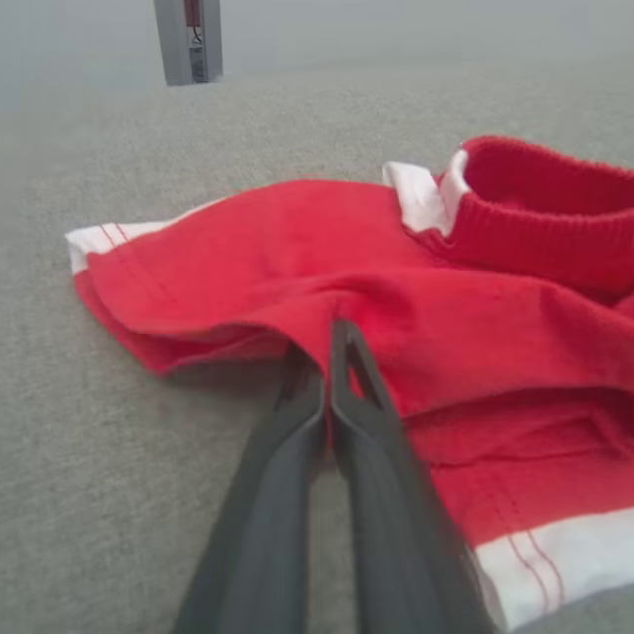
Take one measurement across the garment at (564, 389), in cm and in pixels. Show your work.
Physical size ≈ 13.1 cm
Edges: (507, 139), (609, 586)
Apparent size = √((609 − 507)² + (586 − 139)²) = 458 px
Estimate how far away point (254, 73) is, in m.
0.608
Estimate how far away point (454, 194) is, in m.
0.147
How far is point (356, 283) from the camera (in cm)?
12.3
